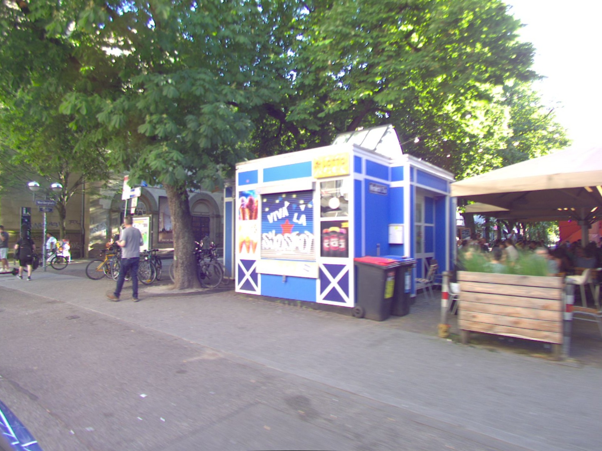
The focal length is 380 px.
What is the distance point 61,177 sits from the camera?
1993cm

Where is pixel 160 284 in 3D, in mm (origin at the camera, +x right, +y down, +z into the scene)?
(-4096, 1672, 10899)

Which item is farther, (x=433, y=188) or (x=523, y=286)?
(x=433, y=188)

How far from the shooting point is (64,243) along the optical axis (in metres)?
20.1

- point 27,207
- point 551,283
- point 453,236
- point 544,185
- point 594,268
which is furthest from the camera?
point 27,207

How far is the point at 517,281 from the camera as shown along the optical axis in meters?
4.92

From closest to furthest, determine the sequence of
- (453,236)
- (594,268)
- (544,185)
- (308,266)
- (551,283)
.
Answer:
(551,283)
(544,185)
(308,266)
(594,268)
(453,236)

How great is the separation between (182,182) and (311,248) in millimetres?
3241

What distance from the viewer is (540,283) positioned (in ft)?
15.7

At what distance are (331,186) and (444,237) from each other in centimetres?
447

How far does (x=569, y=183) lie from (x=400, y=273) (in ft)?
9.78

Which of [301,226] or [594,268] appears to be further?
[594,268]

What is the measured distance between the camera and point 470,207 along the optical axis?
13.3m

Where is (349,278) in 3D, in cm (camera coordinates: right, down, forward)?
(89, 95, 687)

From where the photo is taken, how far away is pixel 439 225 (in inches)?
401

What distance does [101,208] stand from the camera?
23712mm

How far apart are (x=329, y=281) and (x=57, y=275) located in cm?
1317

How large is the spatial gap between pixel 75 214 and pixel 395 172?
22.2 m

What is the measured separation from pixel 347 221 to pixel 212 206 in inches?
985

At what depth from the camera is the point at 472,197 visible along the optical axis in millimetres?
8417

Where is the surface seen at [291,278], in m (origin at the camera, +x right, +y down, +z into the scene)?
(-0.20, 1.05, 7.67)

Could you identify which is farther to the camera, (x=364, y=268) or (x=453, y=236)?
(x=453, y=236)

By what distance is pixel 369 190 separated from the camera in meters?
7.25
